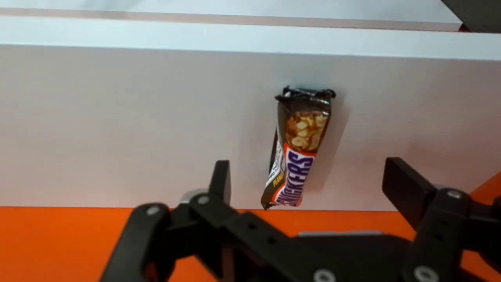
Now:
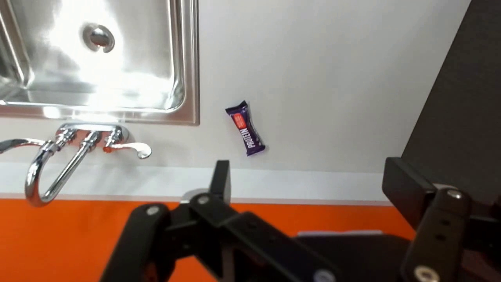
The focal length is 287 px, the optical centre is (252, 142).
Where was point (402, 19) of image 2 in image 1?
out of view
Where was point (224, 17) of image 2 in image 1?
out of view
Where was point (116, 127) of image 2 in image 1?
out of view
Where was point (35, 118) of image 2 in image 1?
out of view
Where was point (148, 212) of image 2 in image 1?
on the gripper
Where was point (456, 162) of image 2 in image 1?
out of view
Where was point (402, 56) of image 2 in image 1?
out of view
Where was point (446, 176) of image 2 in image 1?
out of view
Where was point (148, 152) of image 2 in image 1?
out of view
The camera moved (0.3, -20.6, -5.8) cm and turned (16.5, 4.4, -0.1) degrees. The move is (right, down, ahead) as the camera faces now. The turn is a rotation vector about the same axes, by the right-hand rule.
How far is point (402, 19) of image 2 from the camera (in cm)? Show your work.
In image 1: out of view, so can't triangulate
Depth ~ 55.1 cm
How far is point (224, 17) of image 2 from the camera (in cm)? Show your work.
In image 1: out of view, so can't triangulate
Depth ~ 53.8 cm
